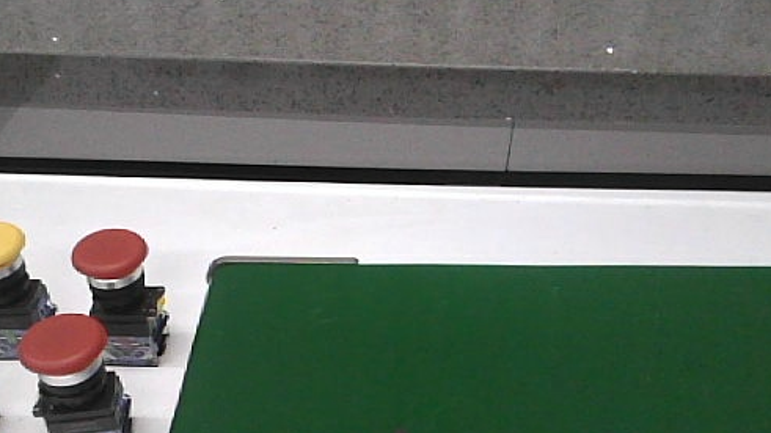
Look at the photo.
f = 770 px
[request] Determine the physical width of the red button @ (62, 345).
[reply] About 3.7 cm.
